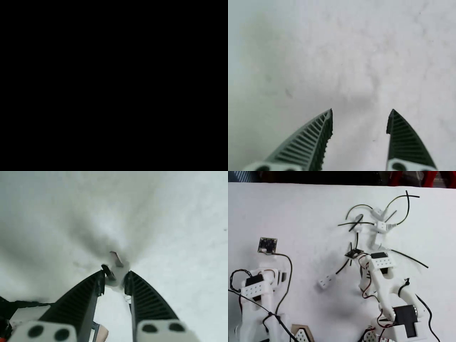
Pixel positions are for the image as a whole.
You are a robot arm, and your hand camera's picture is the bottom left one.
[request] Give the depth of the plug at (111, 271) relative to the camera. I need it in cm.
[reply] 13 cm.
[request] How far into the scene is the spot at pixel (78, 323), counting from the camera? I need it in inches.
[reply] 3 in.
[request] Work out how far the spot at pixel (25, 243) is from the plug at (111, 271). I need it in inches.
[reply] 3 in.
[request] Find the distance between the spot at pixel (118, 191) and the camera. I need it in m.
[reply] 0.10 m.
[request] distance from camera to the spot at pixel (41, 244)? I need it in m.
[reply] 0.13 m.
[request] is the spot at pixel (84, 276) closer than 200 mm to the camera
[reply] Yes.
